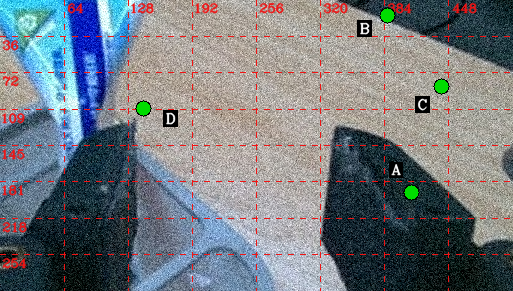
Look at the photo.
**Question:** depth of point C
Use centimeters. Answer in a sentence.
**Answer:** Point C sits about 42.3 centimetres away.

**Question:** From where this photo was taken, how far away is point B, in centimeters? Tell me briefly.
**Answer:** Approximately 159.6 centimetres.

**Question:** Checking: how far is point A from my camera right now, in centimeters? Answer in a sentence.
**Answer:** That's 8.3 centimetres.

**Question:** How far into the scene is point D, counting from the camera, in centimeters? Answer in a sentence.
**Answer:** The depth is 40.0 centimetres.

